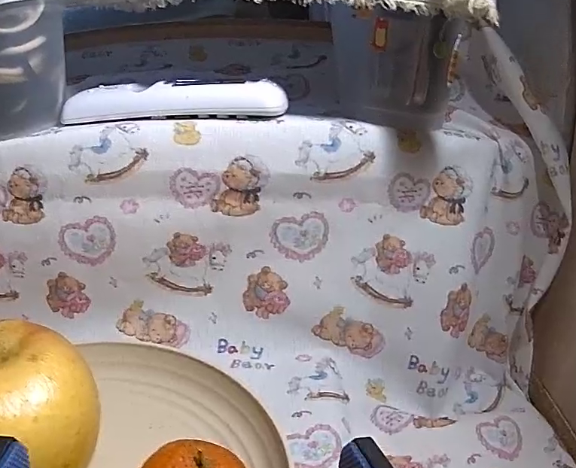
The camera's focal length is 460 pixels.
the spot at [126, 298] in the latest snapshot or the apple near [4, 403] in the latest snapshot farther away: the spot at [126, 298] in the latest snapshot
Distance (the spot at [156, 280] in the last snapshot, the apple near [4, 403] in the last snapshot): 6.0 inches
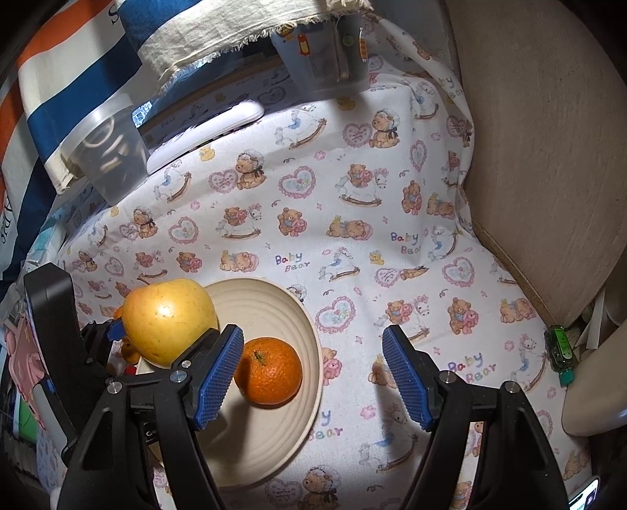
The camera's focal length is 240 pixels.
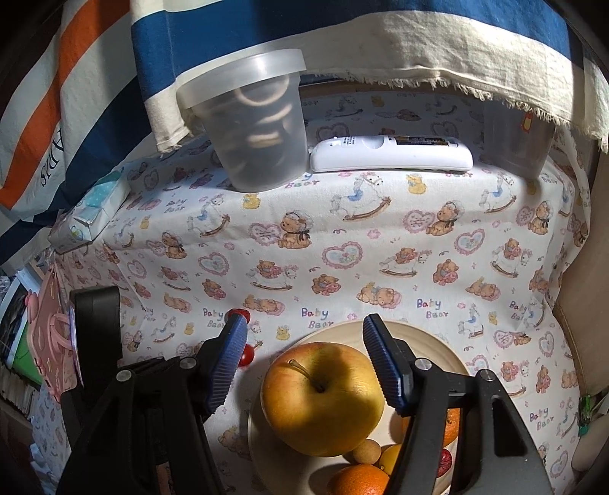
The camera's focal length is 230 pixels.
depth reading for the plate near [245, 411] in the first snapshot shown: 8.7 inches
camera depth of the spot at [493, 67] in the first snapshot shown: 11.6 inches
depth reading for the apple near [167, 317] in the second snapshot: 5.9 inches
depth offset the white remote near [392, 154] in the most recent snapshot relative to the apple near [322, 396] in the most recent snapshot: 1.3 inches
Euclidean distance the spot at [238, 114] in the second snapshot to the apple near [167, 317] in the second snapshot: 6.9 inches
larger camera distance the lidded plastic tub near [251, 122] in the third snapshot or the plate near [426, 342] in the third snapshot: the plate
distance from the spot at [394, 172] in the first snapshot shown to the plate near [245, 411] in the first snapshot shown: 6.5 inches
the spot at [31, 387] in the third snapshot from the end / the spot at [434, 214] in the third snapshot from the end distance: 9.7 inches
